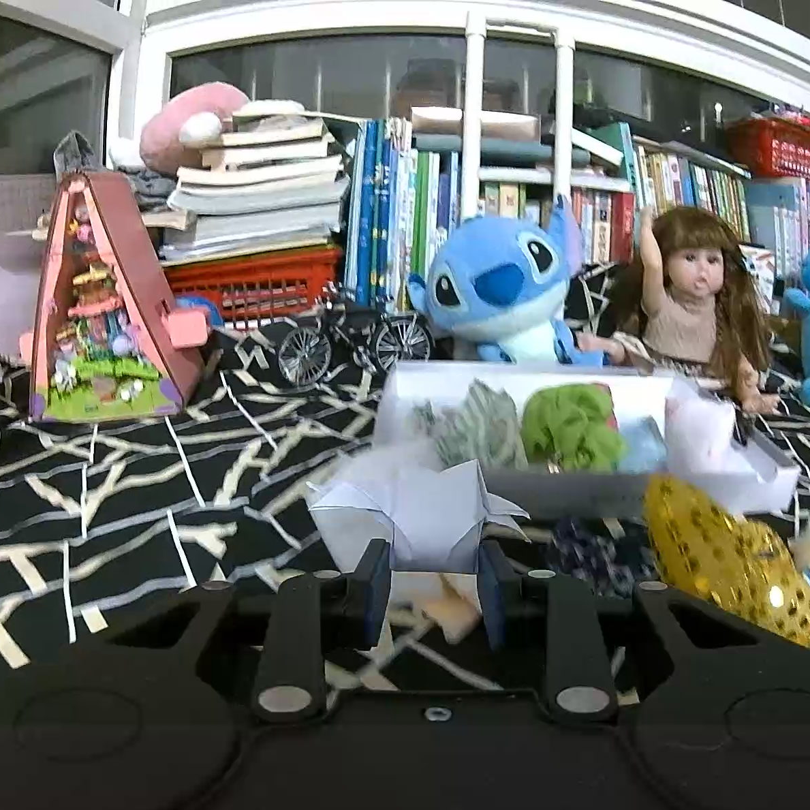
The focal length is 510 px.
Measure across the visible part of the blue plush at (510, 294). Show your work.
Physical size ≈ 15.1 cm
Edges: (422, 313), (568, 283)
Size in pixels = √((568 - 422)² + (313 - 283)²) = 149 px
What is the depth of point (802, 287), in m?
0.611
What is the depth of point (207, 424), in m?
0.418
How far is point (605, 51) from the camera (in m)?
0.639
